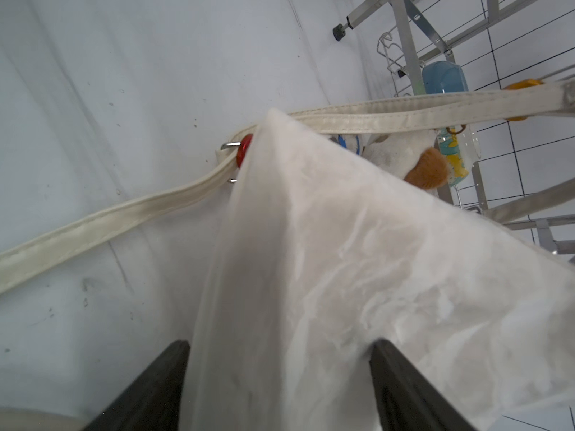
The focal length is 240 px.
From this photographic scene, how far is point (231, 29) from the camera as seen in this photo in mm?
198

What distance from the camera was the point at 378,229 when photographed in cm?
8.7

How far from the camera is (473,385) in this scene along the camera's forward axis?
0.100m

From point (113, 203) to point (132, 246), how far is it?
23 millimetres

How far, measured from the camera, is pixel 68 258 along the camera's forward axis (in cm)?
10.5

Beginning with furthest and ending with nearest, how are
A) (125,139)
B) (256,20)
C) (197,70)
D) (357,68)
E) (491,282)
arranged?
(357,68) > (256,20) > (197,70) > (125,139) > (491,282)

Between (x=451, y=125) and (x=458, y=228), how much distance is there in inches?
2.50

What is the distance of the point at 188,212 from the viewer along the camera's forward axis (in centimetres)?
14.9

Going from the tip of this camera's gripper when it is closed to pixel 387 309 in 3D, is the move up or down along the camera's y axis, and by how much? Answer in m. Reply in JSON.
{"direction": "up", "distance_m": 0.019}

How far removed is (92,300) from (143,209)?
0.046 m

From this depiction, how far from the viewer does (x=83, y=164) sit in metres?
0.116

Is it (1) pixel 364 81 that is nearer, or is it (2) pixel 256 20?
(2) pixel 256 20

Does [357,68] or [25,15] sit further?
[357,68]

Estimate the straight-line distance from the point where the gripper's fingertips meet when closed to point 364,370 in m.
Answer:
0.031

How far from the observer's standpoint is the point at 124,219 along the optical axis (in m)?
0.122

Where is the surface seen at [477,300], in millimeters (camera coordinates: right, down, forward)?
(75, 31, 97)

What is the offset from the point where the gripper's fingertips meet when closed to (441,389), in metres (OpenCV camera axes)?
(0.063, 0.014, 0.003)

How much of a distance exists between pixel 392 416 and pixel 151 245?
12.9 centimetres

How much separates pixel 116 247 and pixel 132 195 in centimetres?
2.7

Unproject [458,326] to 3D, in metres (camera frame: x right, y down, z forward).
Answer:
(0.067, 0.041, 0.097)

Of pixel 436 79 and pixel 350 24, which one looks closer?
pixel 350 24

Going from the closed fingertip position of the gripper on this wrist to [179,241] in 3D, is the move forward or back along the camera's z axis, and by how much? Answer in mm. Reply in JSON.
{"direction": "forward", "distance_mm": 48}

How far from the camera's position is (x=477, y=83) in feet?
1.631

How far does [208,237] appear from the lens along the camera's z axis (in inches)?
6.13

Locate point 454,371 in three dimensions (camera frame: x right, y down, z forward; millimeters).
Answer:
(67, 58, 99)

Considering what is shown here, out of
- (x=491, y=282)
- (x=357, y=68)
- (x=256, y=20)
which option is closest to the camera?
(x=491, y=282)
